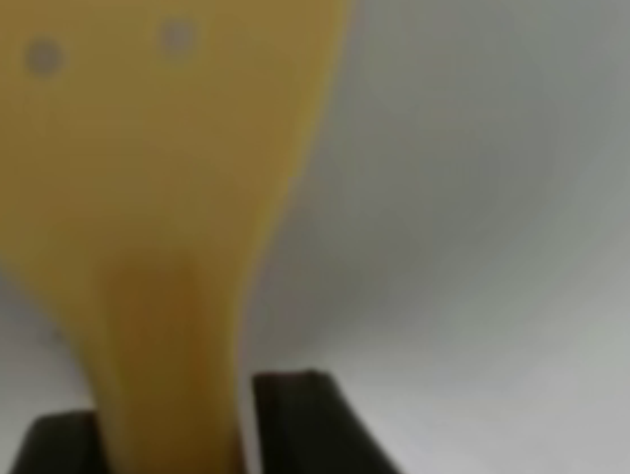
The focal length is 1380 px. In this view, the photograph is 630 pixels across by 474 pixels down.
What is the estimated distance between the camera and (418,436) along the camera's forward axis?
0.418 feet

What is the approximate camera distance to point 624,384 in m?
0.129

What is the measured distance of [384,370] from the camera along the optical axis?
12.6cm

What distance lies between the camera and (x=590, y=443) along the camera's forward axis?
130 mm

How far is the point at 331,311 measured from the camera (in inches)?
4.87

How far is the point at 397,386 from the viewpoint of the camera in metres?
0.126
